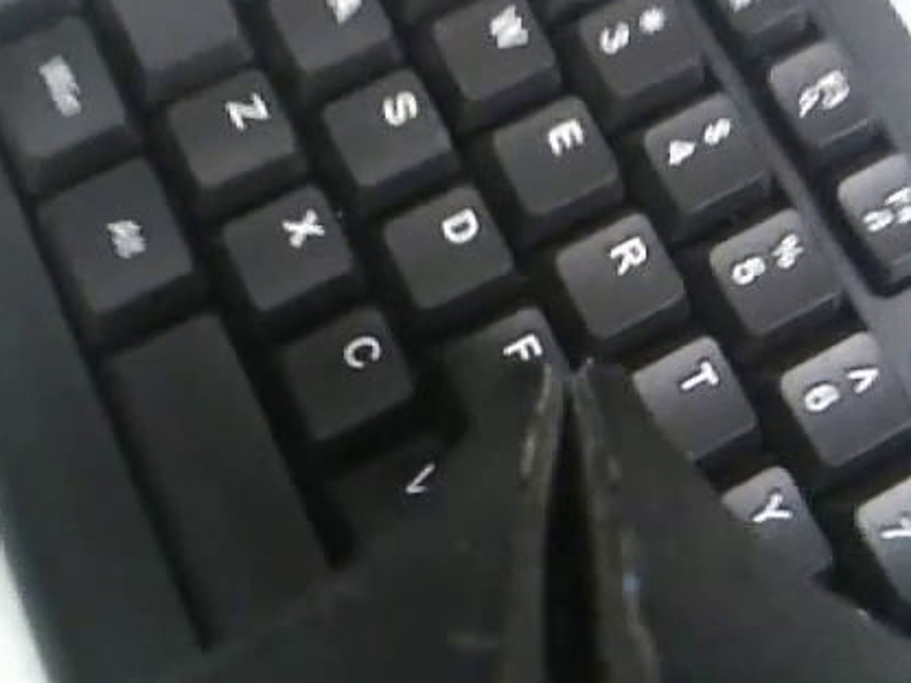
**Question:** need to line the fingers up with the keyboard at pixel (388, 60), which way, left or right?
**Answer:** left

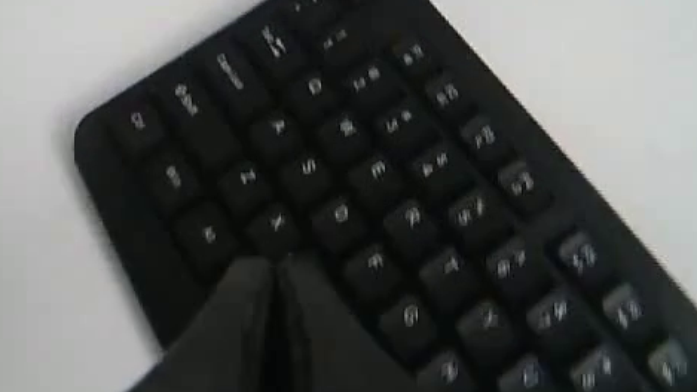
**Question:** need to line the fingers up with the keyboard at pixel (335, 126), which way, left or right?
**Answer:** right

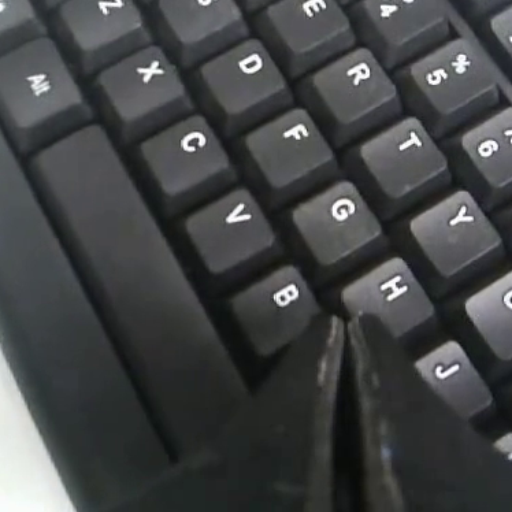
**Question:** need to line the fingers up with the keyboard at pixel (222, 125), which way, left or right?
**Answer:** left

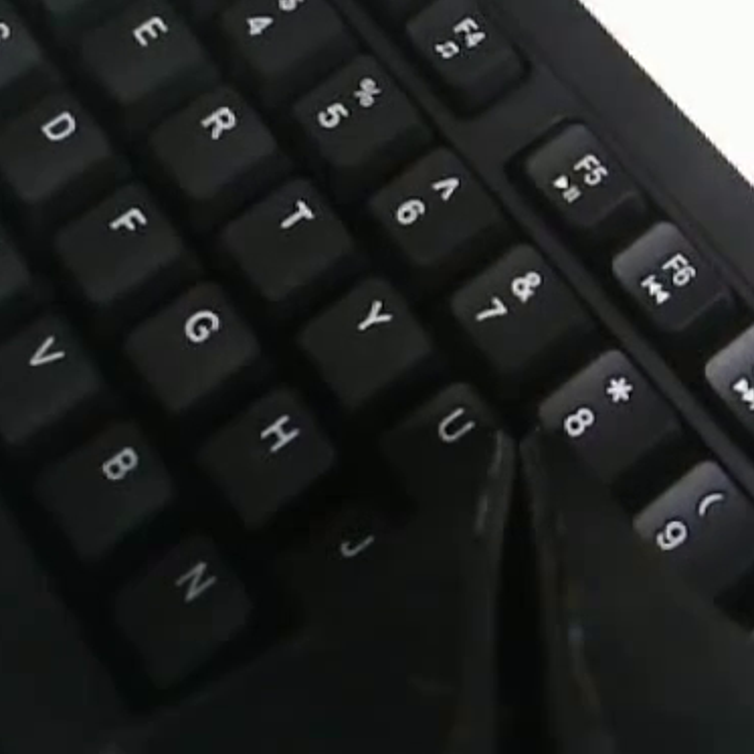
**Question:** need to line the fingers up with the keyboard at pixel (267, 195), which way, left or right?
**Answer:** left

